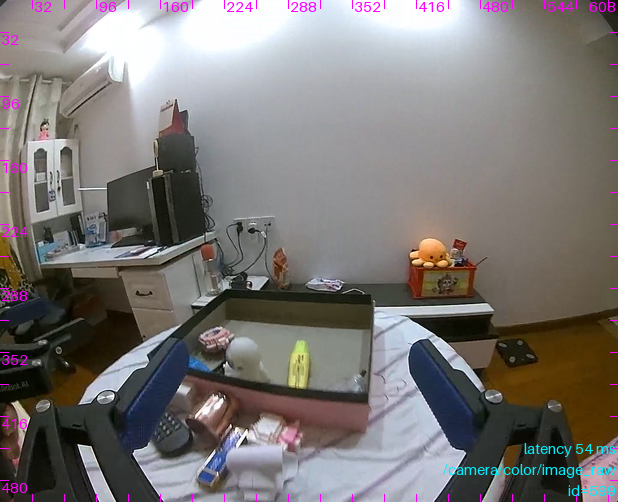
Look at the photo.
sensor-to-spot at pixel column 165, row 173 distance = 1.126 meters
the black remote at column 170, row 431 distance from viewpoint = 0.202 meters
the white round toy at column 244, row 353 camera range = 0.278 meters
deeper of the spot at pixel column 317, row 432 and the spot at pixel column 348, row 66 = The spot at pixel column 348, row 66
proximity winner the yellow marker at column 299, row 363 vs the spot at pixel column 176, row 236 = The yellow marker at column 299, row 363
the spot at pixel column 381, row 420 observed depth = 0.232 meters
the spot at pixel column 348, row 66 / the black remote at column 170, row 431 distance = 1.545 meters
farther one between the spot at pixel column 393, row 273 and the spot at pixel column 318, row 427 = The spot at pixel column 393, row 273
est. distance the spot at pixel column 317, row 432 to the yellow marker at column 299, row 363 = 0.105 meters
